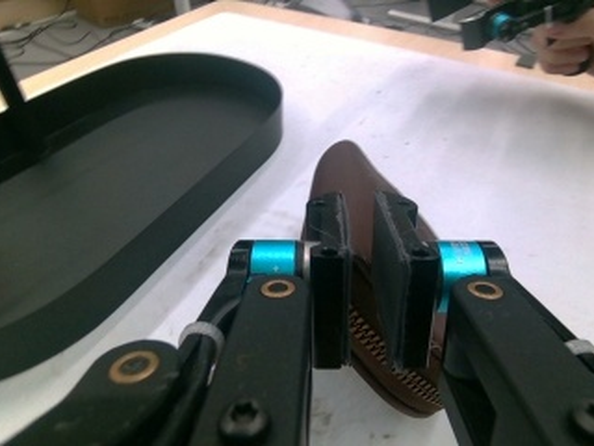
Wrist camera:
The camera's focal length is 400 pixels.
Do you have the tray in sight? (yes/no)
yes
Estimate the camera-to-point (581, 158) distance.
298 mm
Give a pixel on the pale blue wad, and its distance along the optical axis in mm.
I don't see the pale blue wad anywhere in the frame.
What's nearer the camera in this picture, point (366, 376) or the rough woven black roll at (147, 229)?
I can't spot any rough woven black roll.
